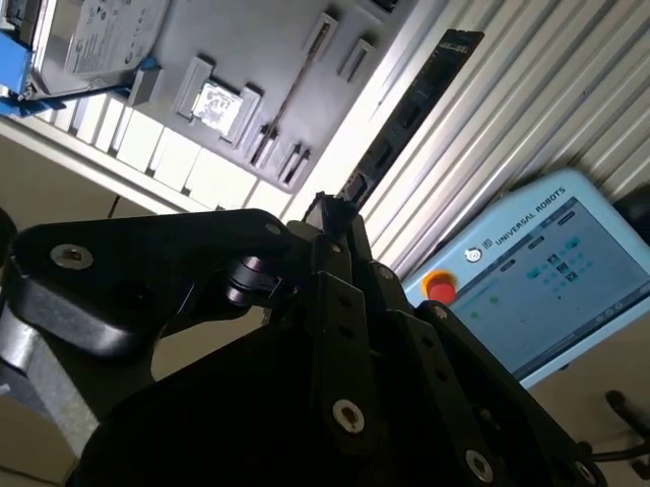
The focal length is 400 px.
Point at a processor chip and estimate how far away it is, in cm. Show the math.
Position in the image: (217, 107)
Edge pixels: (198, 96), (236, 118)
Apparent size = √((236 - 198)² + (118 - 96)²) = 44 px
True size ≈ 3.7 cm
Depth = focal length × true size / apparent size = 400 × 3.7 / 44 = 33.6 cm
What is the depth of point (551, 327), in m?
0.457
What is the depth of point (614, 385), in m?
1.635
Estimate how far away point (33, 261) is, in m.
0.067
